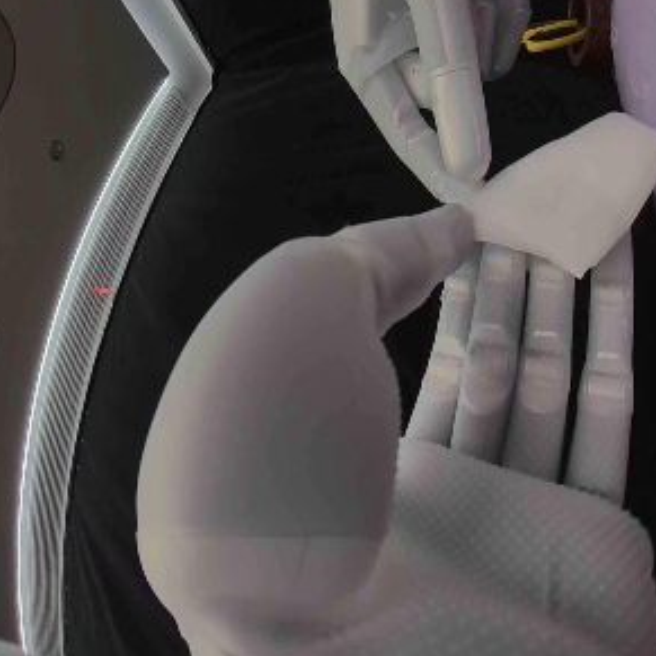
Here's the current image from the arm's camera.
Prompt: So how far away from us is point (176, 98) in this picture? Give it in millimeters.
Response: 1235 millimeters from the camera.

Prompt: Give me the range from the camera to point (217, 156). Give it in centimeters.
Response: 110.8 centimeters or so.

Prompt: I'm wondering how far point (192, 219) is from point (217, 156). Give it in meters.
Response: Around 0.236 meters.

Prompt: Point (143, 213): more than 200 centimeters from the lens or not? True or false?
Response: false

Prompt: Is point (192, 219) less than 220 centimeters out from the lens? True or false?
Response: true

